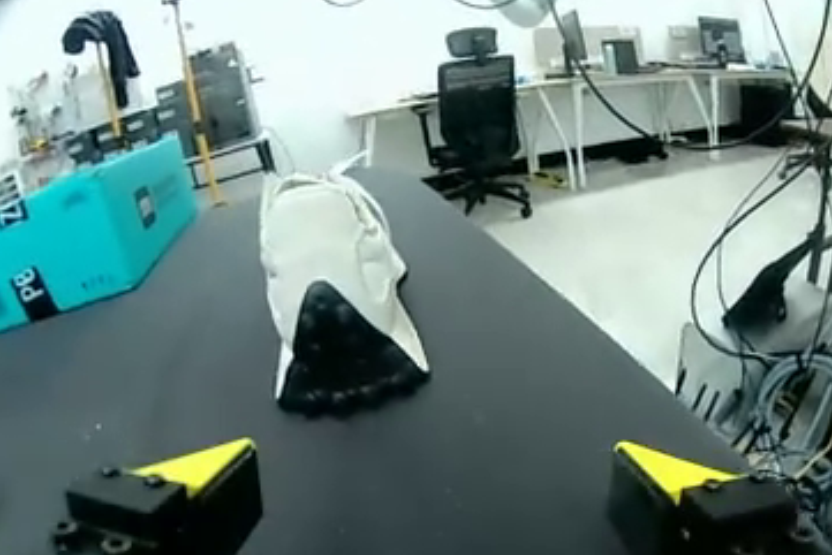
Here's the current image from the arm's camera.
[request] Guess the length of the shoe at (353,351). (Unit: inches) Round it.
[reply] 5 inches
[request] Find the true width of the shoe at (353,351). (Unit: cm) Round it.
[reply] 7 centimeters
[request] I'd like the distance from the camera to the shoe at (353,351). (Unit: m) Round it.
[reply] 0.25 meters
